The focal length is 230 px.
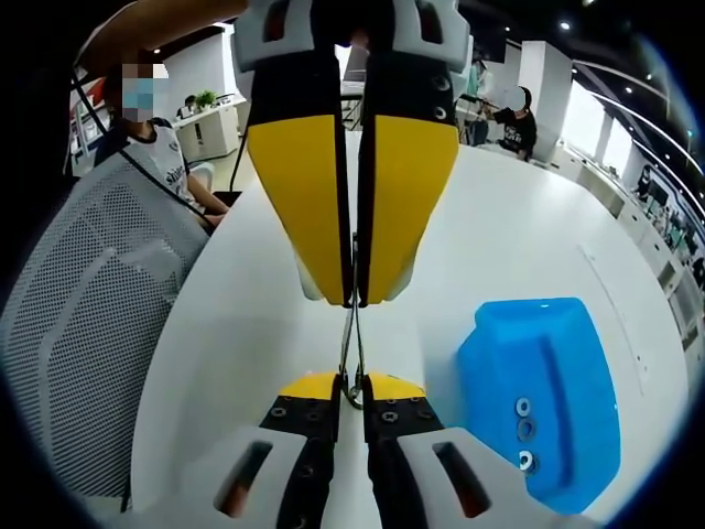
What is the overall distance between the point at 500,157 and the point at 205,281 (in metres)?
0.778

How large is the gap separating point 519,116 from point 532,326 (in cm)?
212.8

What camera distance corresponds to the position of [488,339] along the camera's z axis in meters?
0.112

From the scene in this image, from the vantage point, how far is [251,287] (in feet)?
0.642

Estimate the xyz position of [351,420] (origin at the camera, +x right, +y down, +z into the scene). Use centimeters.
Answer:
(-0.2, 9.5, 12.5)

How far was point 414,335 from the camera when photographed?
16.9 cm

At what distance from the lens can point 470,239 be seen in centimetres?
25.3

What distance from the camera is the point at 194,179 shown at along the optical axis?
64.6cm

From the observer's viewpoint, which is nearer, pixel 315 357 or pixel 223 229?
pixel 315 357

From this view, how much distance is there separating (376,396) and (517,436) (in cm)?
13.0

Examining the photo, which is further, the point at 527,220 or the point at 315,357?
the point at 527,220

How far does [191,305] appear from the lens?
0.176 metres

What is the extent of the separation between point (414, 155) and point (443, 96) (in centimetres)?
2.0

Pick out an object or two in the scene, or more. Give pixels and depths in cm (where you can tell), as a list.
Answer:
- grey mesh chair (77, 332)
- tub (540, 365): 14.0 cm
- washers (523, 428): 10.7 cm

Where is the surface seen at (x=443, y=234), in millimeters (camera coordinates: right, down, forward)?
(104, -42, 257)

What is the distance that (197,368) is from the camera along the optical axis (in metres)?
0.138

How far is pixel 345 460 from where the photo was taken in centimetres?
10.6

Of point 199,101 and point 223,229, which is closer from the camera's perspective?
point 223,229
